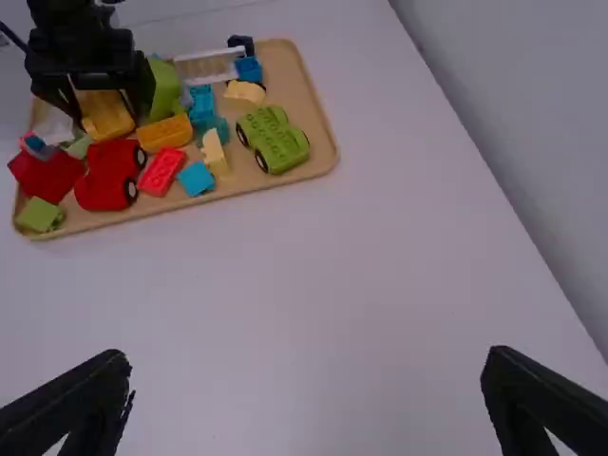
Query: Is the green car seen at (276, 142) within reach for the gripper fingertips if they can only go 29 cm in a straight line?
Result: no
Query: To line up with the red car seen at (105, 181), should the gripper head left or head right?
Result: left
